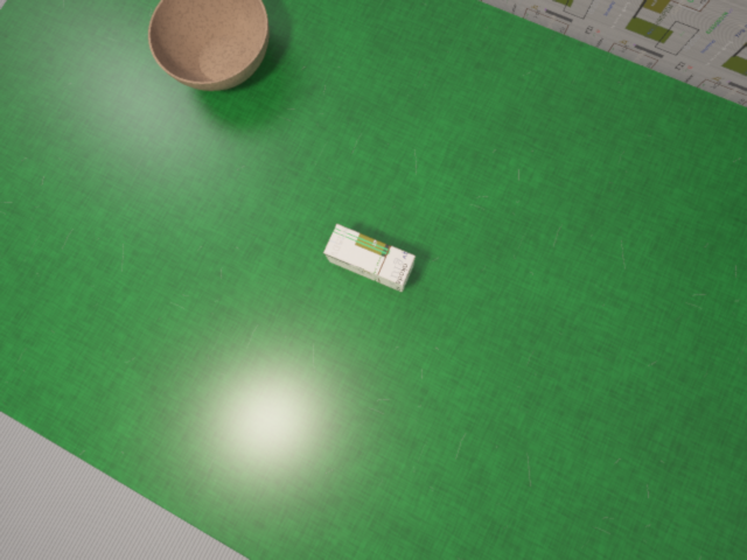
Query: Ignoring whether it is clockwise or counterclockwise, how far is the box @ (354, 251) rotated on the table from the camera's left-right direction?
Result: about 23°
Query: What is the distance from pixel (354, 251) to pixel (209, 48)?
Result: about 32 cm
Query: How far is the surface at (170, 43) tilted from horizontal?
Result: about 56°
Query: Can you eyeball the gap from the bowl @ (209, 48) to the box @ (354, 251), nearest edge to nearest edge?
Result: about 20 cm
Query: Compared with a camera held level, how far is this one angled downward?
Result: about 80°
